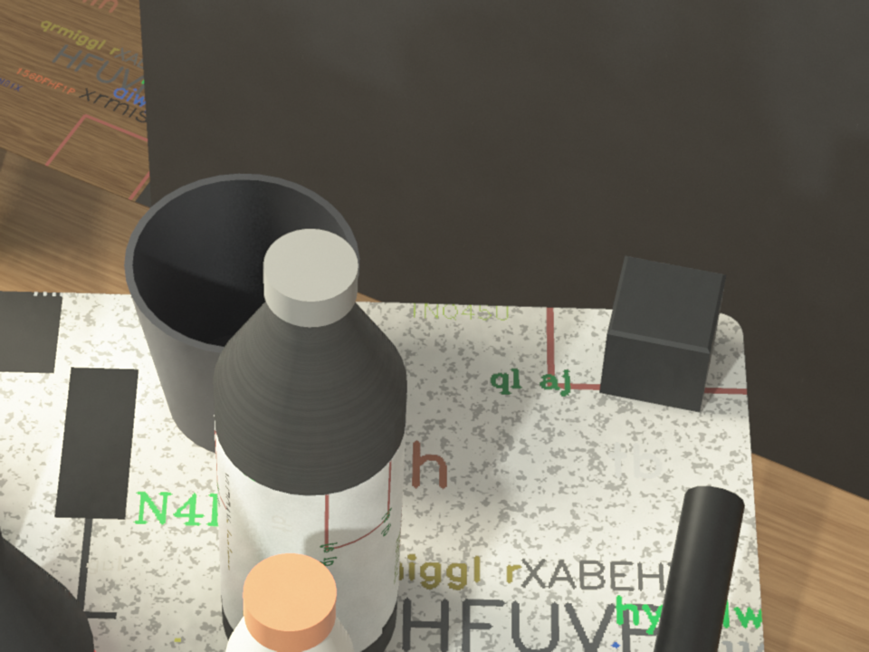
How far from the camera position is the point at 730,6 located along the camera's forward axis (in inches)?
58.36

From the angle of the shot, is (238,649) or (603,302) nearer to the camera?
(238,649)

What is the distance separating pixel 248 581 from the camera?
0.968 meters

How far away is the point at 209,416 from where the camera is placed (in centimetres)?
113.1

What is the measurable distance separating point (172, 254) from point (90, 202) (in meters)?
0.102

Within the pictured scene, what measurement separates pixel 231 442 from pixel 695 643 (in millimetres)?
177

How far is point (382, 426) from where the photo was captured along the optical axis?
0.990m

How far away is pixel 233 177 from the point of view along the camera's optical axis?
1137 mm

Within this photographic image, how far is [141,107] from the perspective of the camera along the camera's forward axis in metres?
2.394

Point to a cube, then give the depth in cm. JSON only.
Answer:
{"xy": [662, 333], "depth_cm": 115.0}

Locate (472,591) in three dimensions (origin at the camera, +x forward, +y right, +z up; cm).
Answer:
(112.2, 1.4, -9.9)

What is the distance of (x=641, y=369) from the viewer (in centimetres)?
116.3

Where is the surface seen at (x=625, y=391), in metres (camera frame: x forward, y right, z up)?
(1.176, 0.075, -0.026)

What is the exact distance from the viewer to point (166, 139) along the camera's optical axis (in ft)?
5.826

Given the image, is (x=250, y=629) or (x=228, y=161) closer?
(x=250, y=629)

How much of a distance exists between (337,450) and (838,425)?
0.743 m

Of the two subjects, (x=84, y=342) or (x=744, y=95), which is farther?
(x=744, y=95)

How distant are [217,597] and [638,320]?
0.193 meters
